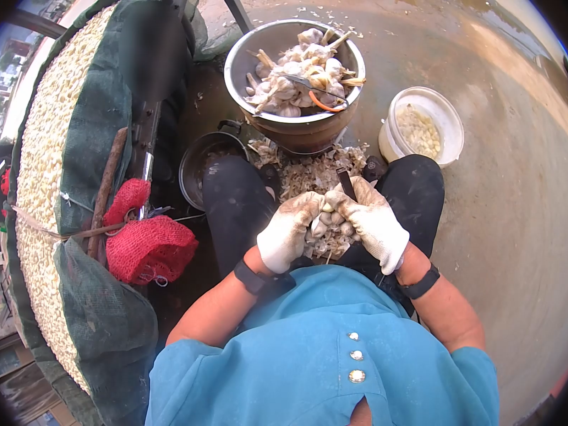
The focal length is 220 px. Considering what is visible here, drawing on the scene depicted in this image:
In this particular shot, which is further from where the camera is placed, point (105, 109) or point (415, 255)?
point (105, 109)

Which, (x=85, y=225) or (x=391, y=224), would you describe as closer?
(x=391, y=224)

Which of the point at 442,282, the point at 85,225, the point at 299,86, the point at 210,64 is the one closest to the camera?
the point at 442,282

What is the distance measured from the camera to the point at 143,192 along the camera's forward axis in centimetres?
37.6

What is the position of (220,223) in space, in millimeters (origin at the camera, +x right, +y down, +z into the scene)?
(-114, 18, 382)

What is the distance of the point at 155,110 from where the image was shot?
15.60 inches

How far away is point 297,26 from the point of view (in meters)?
0.40

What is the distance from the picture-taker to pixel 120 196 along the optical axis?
1.100 feet

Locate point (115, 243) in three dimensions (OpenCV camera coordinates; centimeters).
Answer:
(-30.2, 5.3, 30.2)

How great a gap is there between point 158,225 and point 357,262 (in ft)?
1.30

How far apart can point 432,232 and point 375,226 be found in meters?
0.18

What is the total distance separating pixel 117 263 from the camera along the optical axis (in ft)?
0.98

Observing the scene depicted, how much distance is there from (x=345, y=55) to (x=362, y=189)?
0.38 m

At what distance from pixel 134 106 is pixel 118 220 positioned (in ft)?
0.89

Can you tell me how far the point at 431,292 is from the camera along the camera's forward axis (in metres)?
0.24

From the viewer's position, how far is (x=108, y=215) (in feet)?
1.06

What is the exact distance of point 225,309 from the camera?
28.2 cm

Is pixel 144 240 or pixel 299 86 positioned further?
pixel 299 86

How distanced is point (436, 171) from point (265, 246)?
0.32 meters

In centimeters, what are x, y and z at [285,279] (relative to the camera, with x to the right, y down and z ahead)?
(0.4, 10.8, 34.3)

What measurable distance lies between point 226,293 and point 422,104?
0.83 meters

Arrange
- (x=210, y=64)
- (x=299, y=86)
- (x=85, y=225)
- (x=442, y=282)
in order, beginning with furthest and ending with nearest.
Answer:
(x=210, y=64) → (x=299, y=86) → (x=85, y=225) → (x=442, y=282)

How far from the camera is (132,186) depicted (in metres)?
0.35
